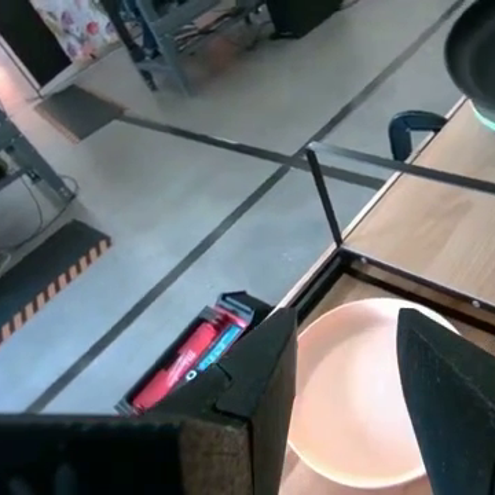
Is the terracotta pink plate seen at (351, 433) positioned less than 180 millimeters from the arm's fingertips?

no

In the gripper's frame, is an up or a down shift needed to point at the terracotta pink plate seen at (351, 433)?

down

